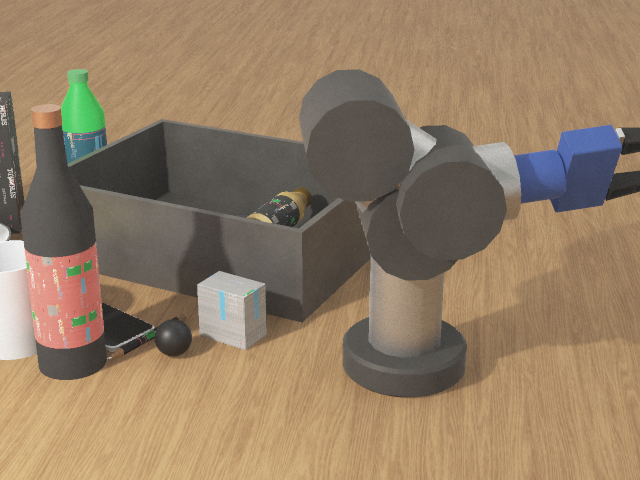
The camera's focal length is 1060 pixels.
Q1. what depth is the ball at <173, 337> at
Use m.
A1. 1.20 meters

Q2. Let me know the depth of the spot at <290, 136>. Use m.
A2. 1.96 meters

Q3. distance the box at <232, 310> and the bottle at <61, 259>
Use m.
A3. 0.21 meters

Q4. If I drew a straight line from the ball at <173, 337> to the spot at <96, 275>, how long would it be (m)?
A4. 0.11 meters

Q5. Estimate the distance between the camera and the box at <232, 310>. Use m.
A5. 1.22 meters

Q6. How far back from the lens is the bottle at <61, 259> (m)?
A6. 1.12 meters

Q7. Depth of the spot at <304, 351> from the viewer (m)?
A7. 1.24 meters

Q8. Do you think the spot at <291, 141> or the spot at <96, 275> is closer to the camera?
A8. the spot at <96, 275>

